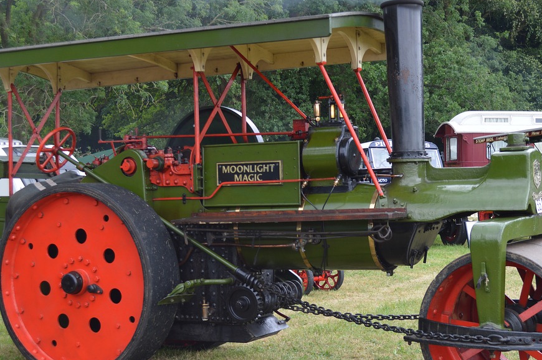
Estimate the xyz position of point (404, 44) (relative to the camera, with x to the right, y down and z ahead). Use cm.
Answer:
(84, -85, 452)

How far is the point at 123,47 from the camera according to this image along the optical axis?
4.90 metres

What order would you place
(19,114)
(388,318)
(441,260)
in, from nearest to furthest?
(388,318) → (441,260) → (19,114)

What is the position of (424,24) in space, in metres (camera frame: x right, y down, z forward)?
(4.41, -4.47, 20.68)

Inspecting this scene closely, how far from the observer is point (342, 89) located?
55.8 ft

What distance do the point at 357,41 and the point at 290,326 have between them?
9.72ft

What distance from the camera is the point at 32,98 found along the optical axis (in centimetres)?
1364

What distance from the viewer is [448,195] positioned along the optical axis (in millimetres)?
4261

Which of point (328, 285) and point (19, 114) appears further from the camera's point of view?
point (19, 114)

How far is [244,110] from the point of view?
226 inches

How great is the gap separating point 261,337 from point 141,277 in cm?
93

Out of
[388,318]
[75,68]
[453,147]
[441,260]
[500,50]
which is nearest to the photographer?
[388,318]

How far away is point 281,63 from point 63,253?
7.40ft

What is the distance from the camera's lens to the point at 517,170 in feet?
13.7

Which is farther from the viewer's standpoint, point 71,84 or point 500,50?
point 500,50

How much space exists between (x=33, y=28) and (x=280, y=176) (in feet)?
32.2

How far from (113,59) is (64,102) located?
834 centimetres

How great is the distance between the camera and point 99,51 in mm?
4983

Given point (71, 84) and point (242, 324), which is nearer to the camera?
point (242, 324)

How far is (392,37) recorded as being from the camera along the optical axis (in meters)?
4.54

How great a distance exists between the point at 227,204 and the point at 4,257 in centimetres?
174

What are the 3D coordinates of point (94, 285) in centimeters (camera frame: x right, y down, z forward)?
(-121, 73, 502)

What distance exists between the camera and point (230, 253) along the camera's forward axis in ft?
16.6
